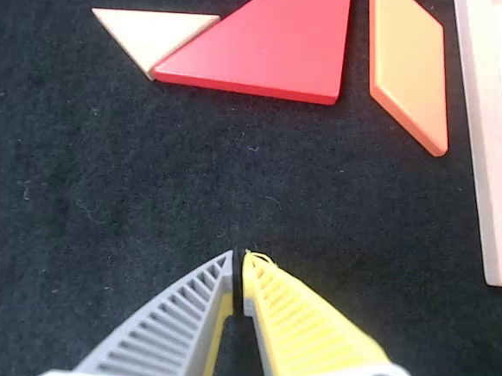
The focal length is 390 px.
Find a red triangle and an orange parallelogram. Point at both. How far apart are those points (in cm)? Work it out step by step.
Red triangle: pixel (283, 44), depth ≈ 15.2 cm
Orange parallelogram: pixel (406, 65), depth ≈ 14.7 cm
Offset in the image plane ≈ 4.6 cm
Depth offset = 15.2 − 14.7 = 0.5 cm
Total distance = √(offset in the image plane² + depth offset²) = √(4.6² + 0.5²) = 4.6 cm
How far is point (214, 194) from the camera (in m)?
0.147
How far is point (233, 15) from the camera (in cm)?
15.4
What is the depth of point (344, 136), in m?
0.148
